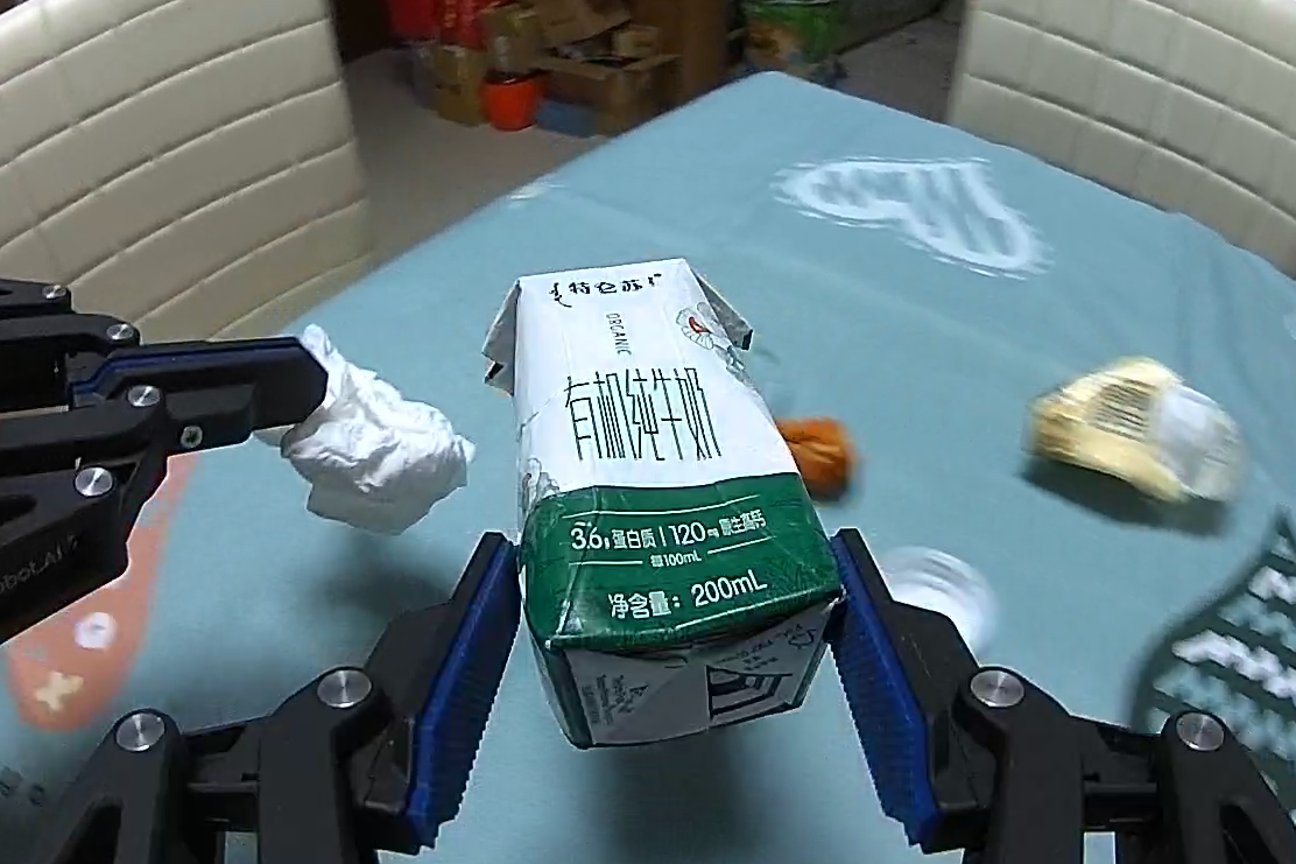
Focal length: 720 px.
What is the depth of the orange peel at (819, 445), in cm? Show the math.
Real span ≈ 3.2 cm
Edges: (806, 417), (845, 496)
Apparent span = sqrt((845 - 806)^2 + (496 - 417)^2) = 88 px
Distance from the camera = focal length * real span / apparent span = 720 * 3.2 / 88 = 26.2 cm
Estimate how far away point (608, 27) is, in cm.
213.3
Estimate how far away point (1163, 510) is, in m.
0.241
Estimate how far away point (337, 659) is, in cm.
19.9
